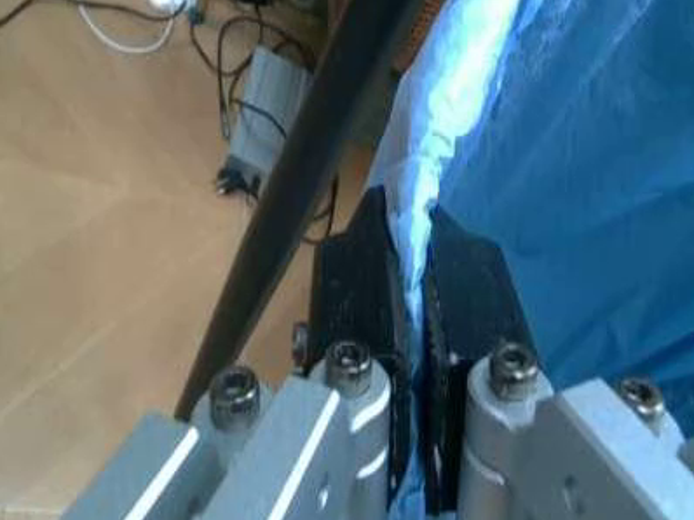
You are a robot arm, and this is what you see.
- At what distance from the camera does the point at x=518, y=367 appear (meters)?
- 0.083 meters or so.
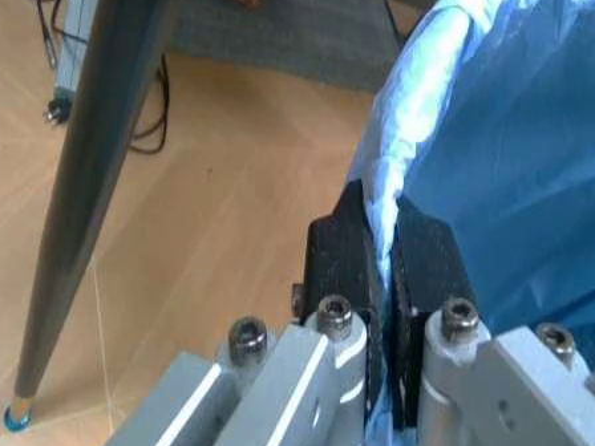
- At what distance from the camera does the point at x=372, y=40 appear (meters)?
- 1.353 meters or so.
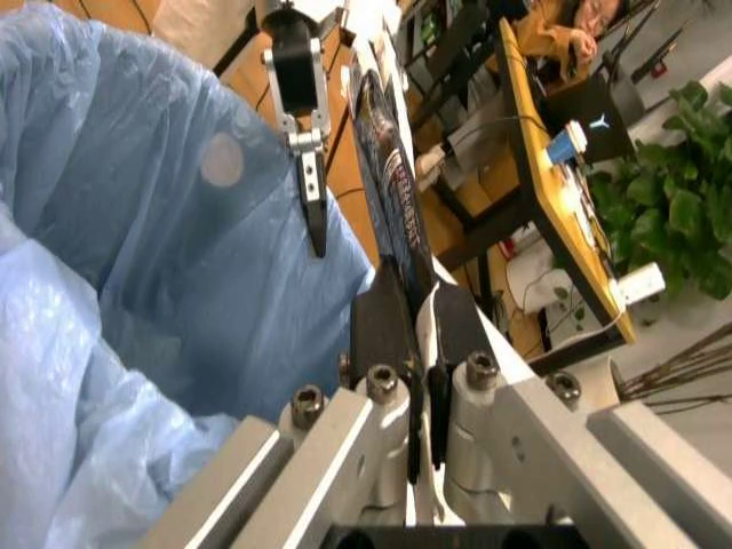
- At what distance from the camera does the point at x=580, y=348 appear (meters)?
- 1.567 meters or so.
